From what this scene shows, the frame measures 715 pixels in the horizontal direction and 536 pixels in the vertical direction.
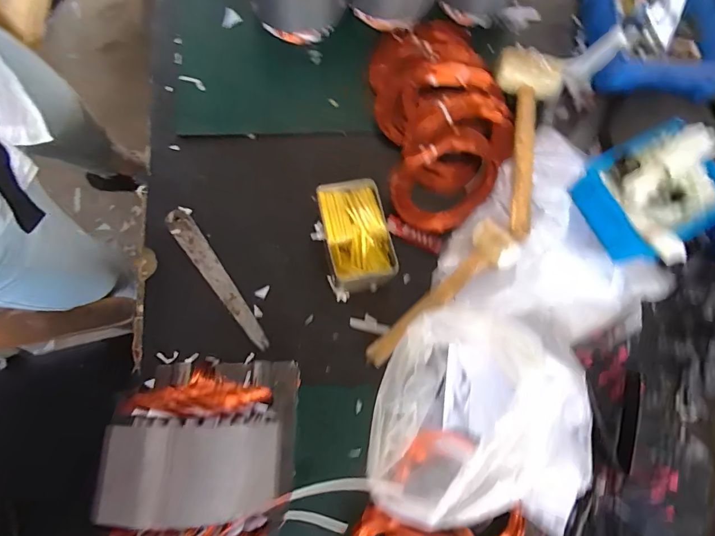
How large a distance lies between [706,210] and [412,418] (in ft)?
1.621

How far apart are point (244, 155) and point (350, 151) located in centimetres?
15.8

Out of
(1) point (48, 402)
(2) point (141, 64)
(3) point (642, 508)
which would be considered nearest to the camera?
(3) point (642, 508)

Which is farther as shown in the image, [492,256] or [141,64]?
[141,64]

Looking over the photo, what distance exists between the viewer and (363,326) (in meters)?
0.572

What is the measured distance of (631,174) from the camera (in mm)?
537

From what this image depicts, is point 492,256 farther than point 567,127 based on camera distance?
No

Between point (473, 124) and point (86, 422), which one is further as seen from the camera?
point (86, 422)

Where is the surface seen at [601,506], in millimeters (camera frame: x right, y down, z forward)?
(299, 292, 510)

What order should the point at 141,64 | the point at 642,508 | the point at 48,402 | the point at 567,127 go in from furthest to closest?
the point at 141,64, the point at 48,402, the point at 567,127, the point at 642,508

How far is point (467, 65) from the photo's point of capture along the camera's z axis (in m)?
0.650

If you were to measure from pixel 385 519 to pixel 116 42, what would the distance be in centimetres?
163.4

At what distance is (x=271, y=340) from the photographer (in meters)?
0.563

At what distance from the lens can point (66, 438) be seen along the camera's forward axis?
91.0 cm

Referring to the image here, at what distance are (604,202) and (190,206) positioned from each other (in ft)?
1.829

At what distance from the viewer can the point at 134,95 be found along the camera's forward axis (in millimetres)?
1529

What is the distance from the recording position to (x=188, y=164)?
621 mm

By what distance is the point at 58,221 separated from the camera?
63.6 centimetres

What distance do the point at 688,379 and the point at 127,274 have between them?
90.8cm

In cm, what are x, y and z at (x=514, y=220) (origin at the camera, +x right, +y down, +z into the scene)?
(21.4, -6.4, 57.2)

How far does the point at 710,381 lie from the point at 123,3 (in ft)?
6.220

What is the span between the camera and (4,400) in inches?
34.37

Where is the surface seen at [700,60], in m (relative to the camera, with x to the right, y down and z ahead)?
(0.538, -0.325, 0.648)
